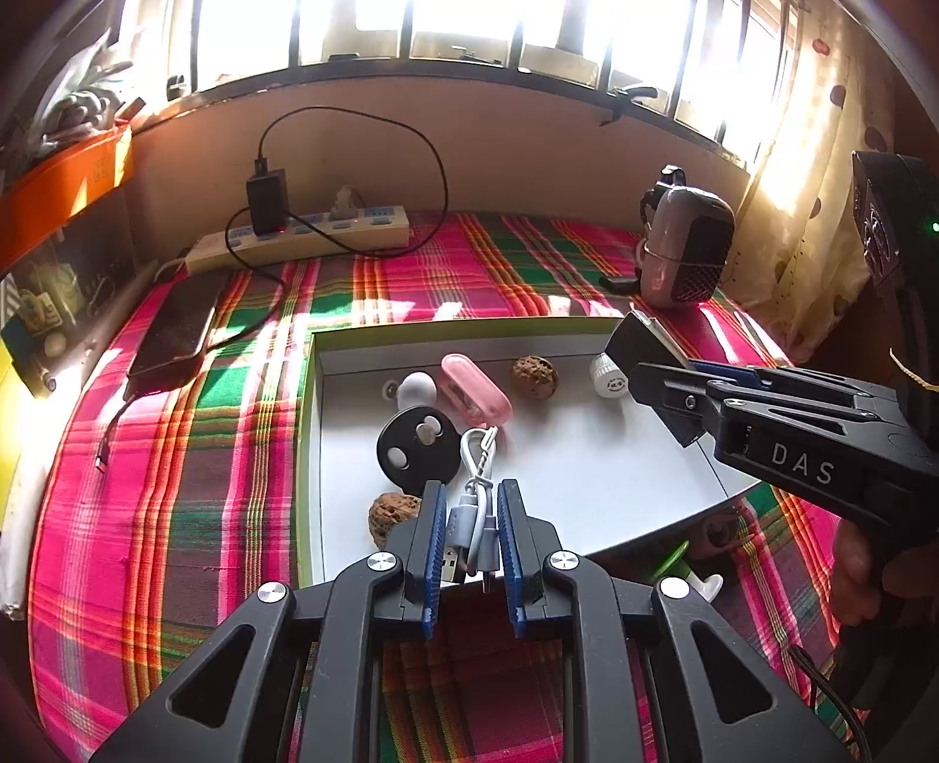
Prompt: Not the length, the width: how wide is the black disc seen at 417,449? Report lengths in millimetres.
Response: 41 mm

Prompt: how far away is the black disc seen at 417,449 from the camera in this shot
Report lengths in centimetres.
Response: 16.6 cm

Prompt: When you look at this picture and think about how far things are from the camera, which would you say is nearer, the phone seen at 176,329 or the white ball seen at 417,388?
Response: the white ball

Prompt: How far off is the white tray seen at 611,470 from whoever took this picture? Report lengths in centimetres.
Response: 19.3 cm

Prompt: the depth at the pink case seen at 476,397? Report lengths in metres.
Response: 0.188 m

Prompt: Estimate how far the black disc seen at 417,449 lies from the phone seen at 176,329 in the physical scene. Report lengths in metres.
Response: 0.235 m

